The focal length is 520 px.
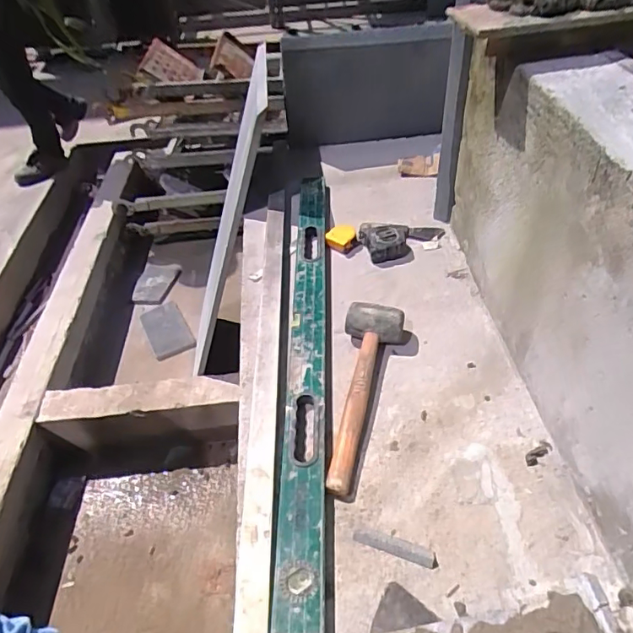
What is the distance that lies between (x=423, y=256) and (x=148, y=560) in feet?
3.584

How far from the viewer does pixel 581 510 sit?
0.658 meters

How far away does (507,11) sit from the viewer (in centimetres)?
77.1

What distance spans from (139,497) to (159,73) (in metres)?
2.054

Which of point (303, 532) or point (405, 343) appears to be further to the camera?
point (405, 343)

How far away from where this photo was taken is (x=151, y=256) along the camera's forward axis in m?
2.582

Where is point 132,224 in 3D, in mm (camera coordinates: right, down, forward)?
(-937, -470, 2626)

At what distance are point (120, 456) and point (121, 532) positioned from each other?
0.257 meters

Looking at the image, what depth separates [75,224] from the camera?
2.661 m

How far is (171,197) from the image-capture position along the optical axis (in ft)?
8.250

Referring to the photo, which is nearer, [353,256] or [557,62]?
[557,62]

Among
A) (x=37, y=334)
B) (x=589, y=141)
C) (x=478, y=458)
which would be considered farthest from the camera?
(x=37, y=334)

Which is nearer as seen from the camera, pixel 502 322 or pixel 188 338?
pixel 502 322

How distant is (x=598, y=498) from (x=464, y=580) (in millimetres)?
190

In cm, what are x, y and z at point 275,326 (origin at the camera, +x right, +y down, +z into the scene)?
(-7.3, 1.7, 91.9)

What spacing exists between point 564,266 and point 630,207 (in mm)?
143

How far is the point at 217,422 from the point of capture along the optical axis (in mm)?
1591

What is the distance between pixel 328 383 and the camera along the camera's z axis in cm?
86.4

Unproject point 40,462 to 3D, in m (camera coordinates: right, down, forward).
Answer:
(-0.838, 0.441, 1.566)

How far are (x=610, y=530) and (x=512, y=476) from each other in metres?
0.129

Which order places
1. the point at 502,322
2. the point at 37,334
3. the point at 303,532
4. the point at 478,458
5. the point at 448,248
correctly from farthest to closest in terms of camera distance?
the point at 37,334
the point at 448,248
the point at 502,322
the point at 478,458
the point at 303,532

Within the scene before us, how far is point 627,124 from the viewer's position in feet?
1.947

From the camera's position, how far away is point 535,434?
750 mm
